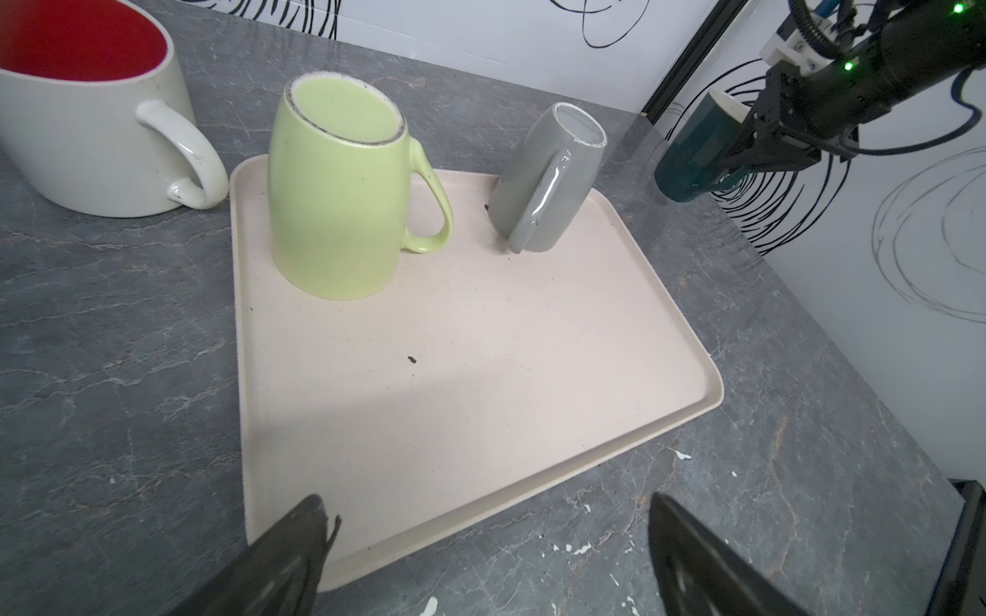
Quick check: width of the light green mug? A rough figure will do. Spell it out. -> Ten centimetres
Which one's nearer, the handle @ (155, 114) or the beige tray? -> The handle
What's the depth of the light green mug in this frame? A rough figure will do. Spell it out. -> Seventeen centimetres
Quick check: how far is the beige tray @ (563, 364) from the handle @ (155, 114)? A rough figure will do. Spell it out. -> Twenty-nine centimetres
